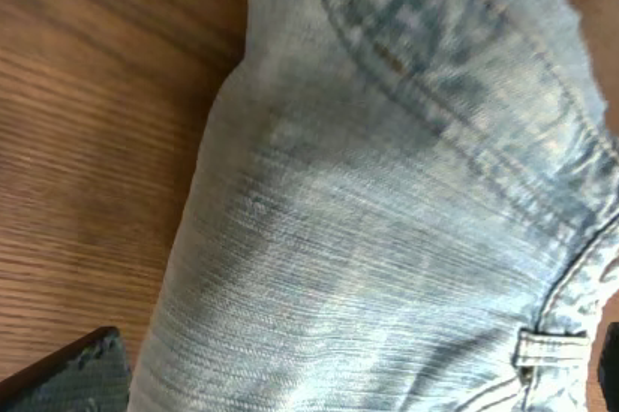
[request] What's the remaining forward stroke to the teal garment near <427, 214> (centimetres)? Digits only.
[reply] 3.8
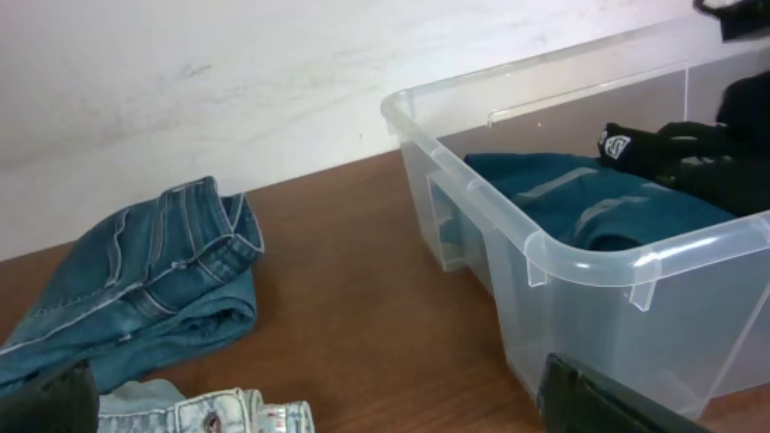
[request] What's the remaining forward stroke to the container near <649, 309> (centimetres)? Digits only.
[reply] 7.6
